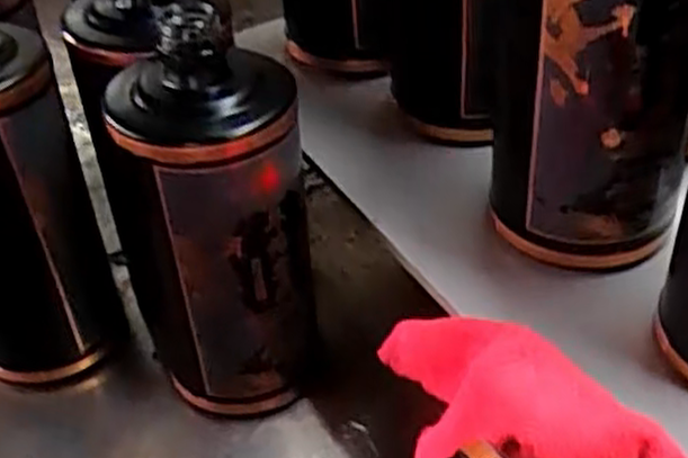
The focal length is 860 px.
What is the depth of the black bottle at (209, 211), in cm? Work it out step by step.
Opposite edges: (191, 10), (227, 416)
True span: about 19.6 cm
Span in pixels = sqrt((227 - 191)^2 + (416 - 10)^2) = 408 px
Depth = focal length * true span / span in pixels = 860 * 19.6 / 408 = 41.3 cm
